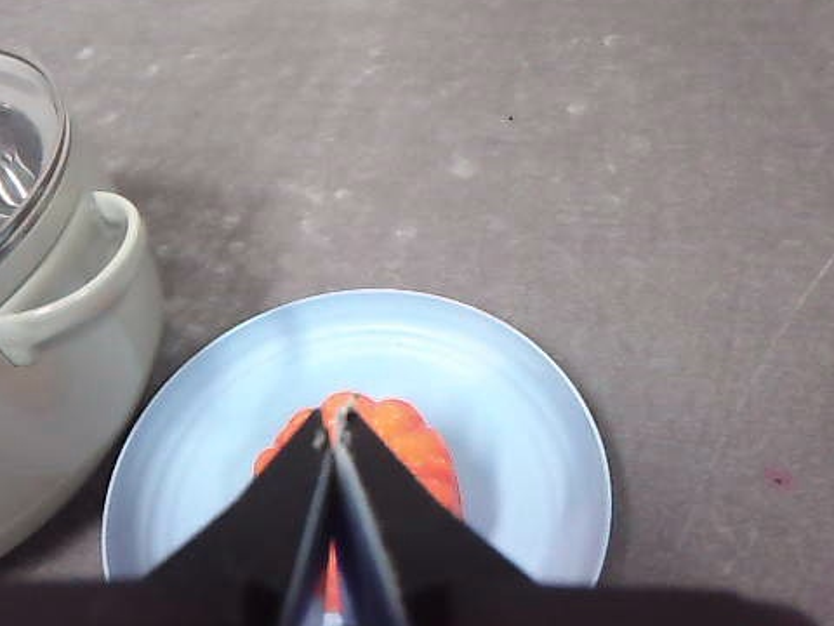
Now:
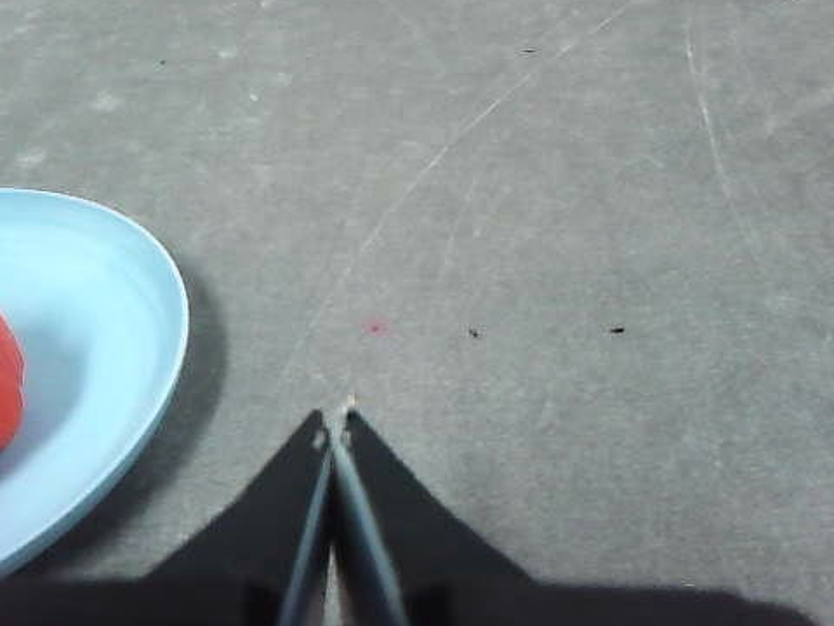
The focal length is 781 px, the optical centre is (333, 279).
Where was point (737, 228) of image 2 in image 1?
out of view
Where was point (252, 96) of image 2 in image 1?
[610, 167]
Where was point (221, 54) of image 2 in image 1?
[570, 109]
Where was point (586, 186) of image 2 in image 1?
out of view
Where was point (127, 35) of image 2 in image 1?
[471, 82]
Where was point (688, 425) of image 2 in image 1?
out of view
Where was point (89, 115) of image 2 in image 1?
[450, 183]
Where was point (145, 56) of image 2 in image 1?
[492, 110]
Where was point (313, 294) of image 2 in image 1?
[707, 428]
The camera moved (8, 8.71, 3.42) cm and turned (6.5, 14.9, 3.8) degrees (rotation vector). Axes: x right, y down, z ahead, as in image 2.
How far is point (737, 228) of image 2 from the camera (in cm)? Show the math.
In image 1: out of view, so can't triangulate
Depth by eye ≈ 33.1 cm
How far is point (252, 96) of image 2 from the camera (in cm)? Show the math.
In image 1: (610, 167)
Lens distortion: small
With the camera's turn undone = (610, 167) rotated by (-6.5, -14.9, -3.8) degrees = (390, 250)
Parallax in y = 250 − 96 = 154 px
Pixels from centre = 250 − 279 = -29 px
Depth = (focal length × move down − pixels from centre × move ahead) / parallax = (781 × 8.71 − (-29) × 3.42) / 154 = (6802.51 − (-99.18)) / 154 = 6901.69 / 154 = 44.8 cm
